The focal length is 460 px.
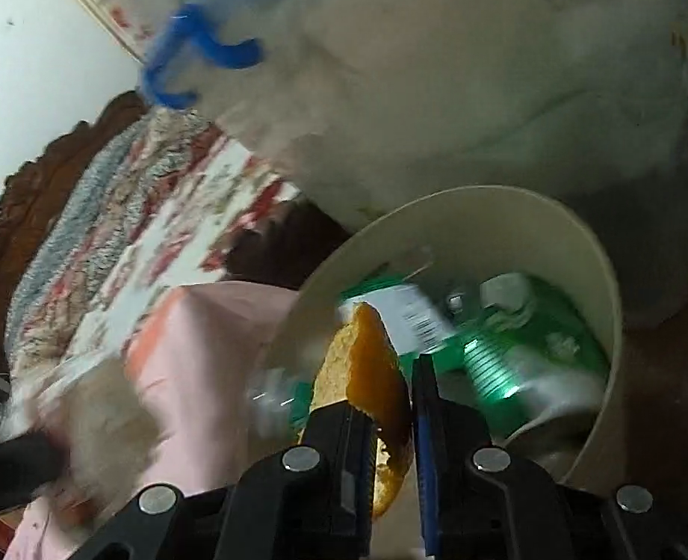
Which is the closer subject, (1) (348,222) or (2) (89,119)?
(1) (348,222)

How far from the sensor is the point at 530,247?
235mm

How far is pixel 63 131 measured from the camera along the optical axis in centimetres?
201.8

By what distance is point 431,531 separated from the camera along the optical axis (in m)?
0.069

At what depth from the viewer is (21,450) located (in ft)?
0.397

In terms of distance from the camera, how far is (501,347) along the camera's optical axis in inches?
8.01

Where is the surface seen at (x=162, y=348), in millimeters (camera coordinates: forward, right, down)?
(432, -182, 68)

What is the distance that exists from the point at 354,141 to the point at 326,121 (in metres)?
0.023

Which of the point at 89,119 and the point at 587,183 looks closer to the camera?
the point at 587,183

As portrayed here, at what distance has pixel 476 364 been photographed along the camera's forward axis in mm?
207

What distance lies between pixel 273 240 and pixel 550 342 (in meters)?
0.417

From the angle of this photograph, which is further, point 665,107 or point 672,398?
point 672,398

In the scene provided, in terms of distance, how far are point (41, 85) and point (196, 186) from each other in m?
1.621

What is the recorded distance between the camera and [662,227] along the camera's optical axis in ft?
0.836

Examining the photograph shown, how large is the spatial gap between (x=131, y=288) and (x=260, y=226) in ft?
2.099

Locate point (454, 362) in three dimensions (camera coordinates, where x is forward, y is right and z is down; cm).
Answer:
(22.7, 5.6, 4.2)

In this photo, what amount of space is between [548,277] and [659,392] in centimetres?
17.2

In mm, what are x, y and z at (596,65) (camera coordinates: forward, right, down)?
(164, 109, -95)

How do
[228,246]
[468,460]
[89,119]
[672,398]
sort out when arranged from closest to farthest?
[468,460] < [672,398] < [228,246] < [89,119]

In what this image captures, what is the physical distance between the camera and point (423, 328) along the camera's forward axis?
254mm

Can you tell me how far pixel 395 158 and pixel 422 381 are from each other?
20.5 cm

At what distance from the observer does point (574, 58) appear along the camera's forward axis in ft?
0.536

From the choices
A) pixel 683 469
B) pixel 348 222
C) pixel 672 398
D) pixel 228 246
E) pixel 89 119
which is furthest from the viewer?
pixel 89 119
